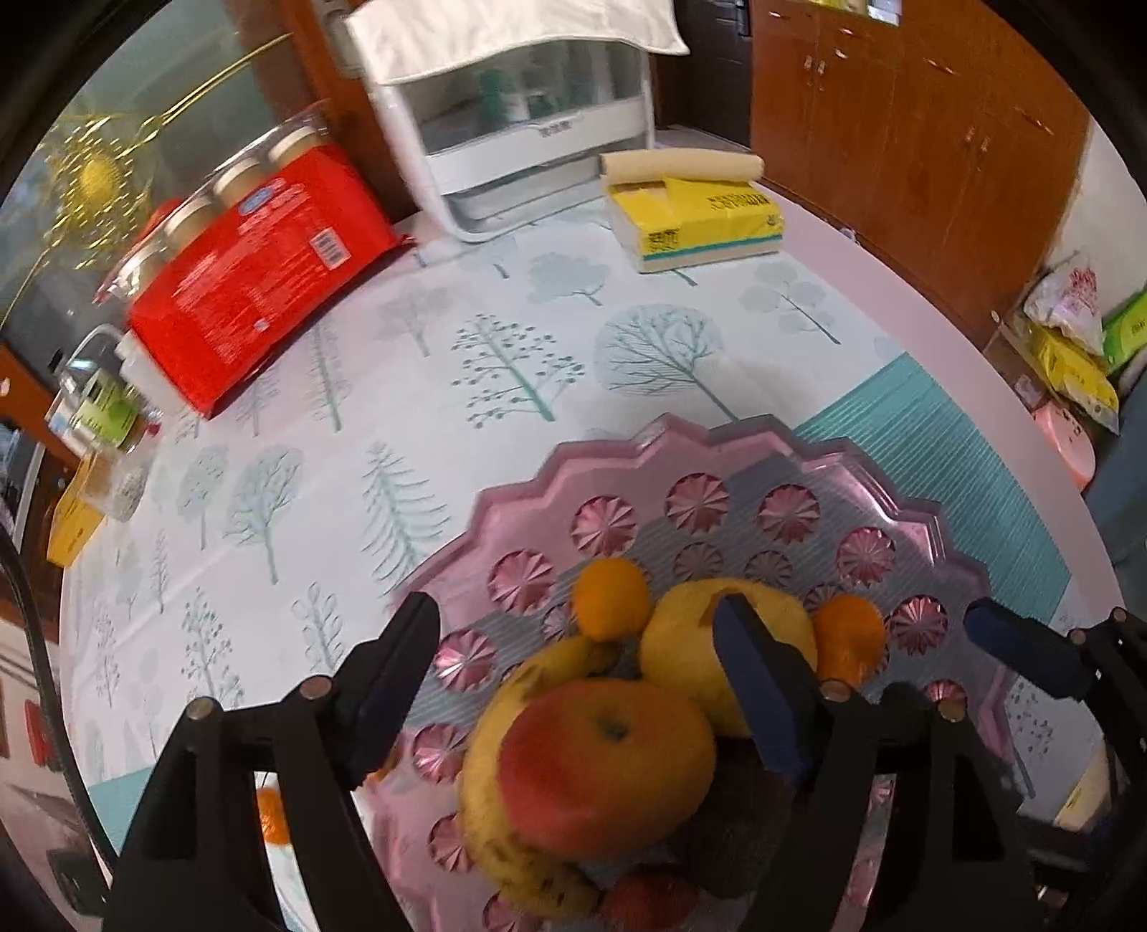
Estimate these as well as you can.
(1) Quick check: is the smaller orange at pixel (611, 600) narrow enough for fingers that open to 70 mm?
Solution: yes
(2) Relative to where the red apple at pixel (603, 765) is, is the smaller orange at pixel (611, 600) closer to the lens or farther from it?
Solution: farther
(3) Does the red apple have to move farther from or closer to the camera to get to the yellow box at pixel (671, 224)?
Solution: farther
